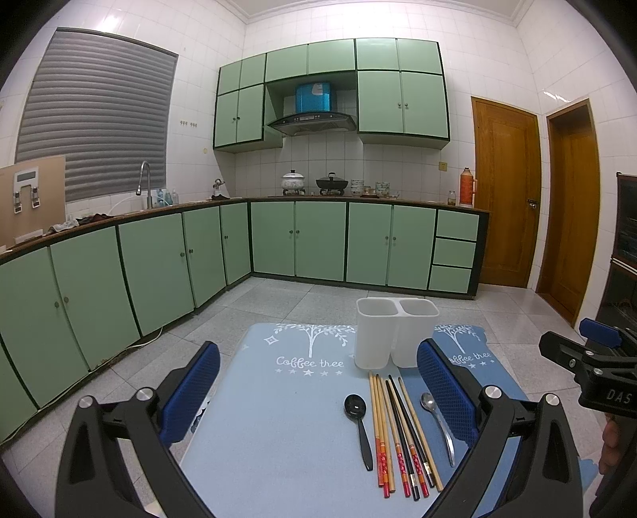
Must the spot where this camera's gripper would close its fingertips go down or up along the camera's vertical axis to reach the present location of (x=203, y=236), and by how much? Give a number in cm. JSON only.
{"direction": "up", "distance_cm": 28.4}

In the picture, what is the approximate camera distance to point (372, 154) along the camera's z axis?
2.254 m

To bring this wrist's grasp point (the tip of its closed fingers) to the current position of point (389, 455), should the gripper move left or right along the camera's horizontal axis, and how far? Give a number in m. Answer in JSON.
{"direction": "right", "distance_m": 0.096}

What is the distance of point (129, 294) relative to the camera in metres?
1.093

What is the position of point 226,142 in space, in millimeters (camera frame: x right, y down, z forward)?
(-980, -1357, 2198)

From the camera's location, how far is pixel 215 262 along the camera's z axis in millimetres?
1822

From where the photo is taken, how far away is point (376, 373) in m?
0.428

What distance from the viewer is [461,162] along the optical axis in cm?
199.9

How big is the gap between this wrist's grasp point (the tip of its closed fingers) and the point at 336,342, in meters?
0.415

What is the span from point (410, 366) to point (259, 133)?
2.372 m

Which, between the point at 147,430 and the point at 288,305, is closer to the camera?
the point at 147,430

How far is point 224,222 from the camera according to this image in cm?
191.1

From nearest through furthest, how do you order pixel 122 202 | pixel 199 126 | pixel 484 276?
pixel 122 202, pixel 199 126, pixel 484 276

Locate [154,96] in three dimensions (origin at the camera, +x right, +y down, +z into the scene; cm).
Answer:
(-143.6, -152.1, 134.9)

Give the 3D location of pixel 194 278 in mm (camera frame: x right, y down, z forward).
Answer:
(-888, 58, 1580)

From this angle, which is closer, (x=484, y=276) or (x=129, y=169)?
(x=129, y=169)

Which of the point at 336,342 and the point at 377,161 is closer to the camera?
the point at 336,342

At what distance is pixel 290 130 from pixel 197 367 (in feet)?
8.527

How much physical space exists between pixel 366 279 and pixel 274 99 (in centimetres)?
210.6

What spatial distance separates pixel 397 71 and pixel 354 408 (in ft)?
7.777

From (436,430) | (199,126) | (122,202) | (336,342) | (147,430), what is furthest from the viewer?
(199,126)

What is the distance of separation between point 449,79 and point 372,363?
2.842 metres

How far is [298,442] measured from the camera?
28.2cm

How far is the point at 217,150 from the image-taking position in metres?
2.348

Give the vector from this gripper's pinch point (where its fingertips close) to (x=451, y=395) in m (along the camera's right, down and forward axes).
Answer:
(0.051, 0.013, -0.056)

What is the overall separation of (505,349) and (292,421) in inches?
60.29

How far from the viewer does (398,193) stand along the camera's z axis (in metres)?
2.301
